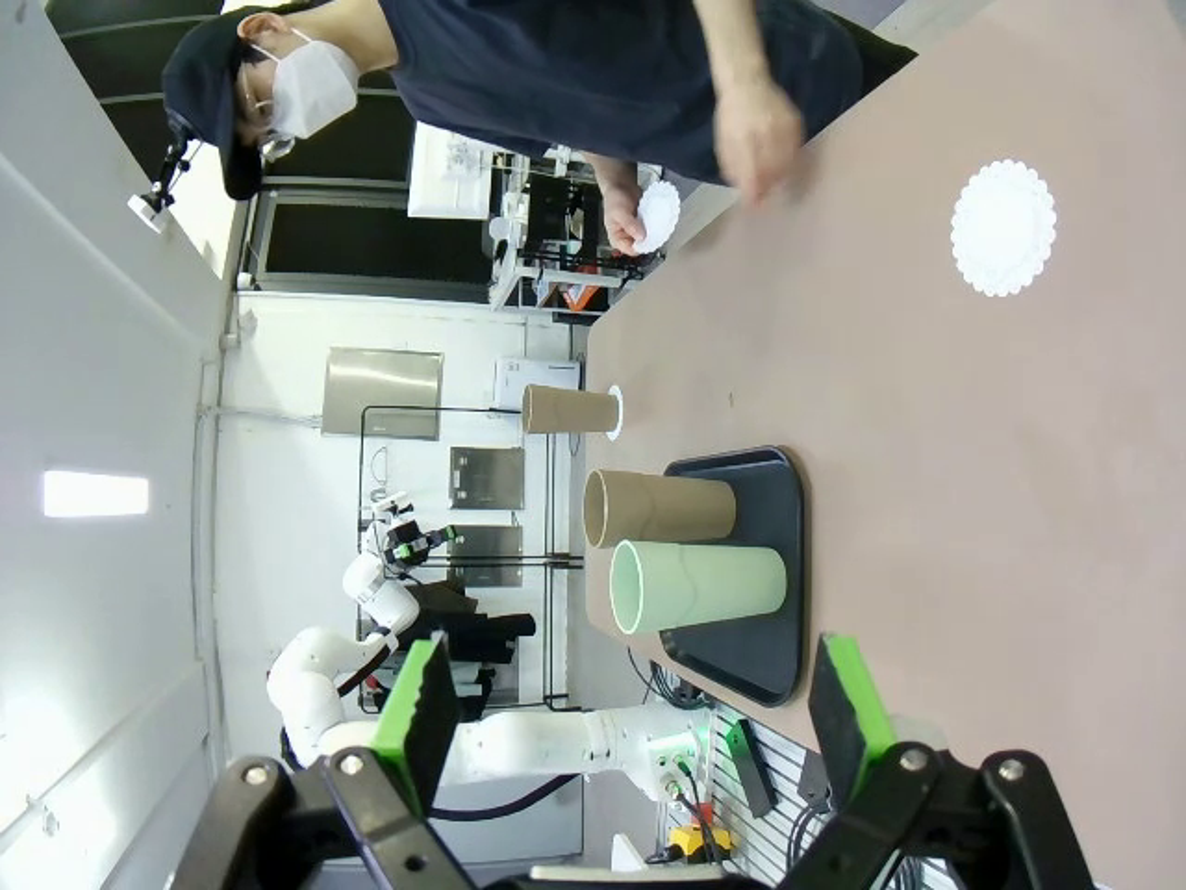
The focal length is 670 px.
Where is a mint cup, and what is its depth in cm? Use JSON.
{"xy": [664, 584], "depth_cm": 58.1}
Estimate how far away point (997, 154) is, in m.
0.371
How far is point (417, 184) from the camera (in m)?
3.127
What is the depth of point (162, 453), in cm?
332.7
